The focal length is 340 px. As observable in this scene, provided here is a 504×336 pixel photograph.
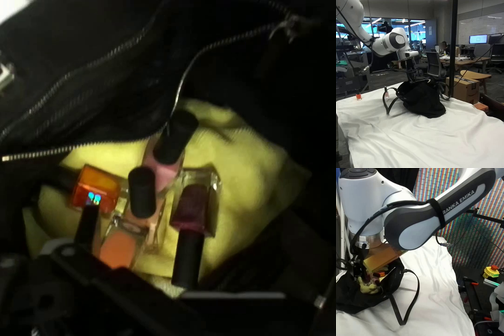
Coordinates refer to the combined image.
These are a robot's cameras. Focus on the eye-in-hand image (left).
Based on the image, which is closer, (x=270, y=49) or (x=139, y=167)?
(x=270, y=49)

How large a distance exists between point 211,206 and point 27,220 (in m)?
0.158

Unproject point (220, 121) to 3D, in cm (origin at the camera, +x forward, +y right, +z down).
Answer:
(24.0, 3.5, -3.2)

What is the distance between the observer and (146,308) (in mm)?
82

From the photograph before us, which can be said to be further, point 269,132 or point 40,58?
point 269,132

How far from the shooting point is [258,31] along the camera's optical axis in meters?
0.184

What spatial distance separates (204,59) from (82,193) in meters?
0.130

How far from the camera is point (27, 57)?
0.158 meters

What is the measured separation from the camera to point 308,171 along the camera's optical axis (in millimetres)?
262

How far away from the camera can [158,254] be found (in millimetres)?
272

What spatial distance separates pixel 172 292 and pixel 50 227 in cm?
11.5

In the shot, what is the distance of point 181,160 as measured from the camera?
0.765 feet

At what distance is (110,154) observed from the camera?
25.6 cm

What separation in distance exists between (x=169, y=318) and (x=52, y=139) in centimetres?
15.3

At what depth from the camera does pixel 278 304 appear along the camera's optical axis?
3.83 inches

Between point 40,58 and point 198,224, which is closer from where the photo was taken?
point 40,58

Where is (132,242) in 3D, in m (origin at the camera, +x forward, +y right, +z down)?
(0.252, -0.027, 0.056)
